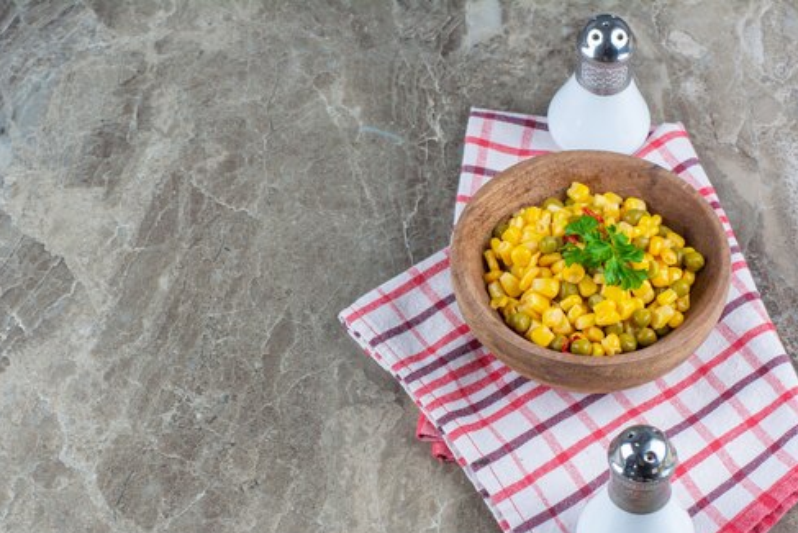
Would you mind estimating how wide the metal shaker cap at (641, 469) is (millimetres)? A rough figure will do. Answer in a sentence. I'd put it at 33 mm.
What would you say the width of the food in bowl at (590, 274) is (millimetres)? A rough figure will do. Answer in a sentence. It measures about 114 mm.
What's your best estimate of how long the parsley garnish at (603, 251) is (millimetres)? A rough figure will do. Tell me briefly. Roughly 52 mm at its longest.
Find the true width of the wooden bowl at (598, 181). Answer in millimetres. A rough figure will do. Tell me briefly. Approximately 152 mm.
